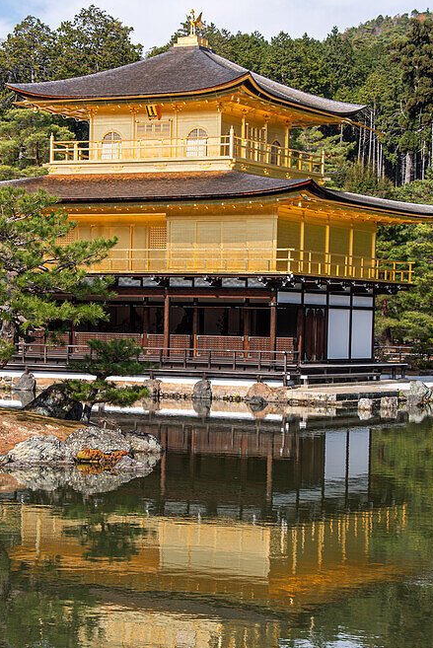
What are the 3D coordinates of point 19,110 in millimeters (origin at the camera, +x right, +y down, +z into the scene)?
(-11673, -12599, 59667)

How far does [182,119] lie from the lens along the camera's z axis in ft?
138

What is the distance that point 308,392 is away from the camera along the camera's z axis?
1343 inches

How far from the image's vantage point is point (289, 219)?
3896 centimetres

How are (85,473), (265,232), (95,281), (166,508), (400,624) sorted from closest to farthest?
(400,624)
(166,508)
(85,473)
(95,281)
(265,232)

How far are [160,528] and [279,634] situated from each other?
4.76m

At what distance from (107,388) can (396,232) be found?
1067 inches

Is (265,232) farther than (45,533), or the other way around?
(265,232)

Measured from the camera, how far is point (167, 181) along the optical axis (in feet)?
132

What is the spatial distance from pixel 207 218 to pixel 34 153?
2101 centimetres

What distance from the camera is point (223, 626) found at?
994 centimetres

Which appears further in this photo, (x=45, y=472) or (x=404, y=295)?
(x=404, y=295)

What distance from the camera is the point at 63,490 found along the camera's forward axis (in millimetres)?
17123

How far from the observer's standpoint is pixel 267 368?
36.2 meters

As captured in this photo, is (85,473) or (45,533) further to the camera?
(85,473)

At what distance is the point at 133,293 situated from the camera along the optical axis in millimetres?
39607

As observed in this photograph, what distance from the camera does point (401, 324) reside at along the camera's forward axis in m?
42.7

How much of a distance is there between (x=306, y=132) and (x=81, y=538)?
198ft

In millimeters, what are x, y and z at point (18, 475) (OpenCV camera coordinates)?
(-3696, 2831, 18667)

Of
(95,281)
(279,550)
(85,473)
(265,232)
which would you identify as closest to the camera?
(279,550)

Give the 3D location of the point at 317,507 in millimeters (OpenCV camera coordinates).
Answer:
(1634, 2982, 16349)

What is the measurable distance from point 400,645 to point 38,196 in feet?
46.1

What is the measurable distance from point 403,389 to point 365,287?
608cm
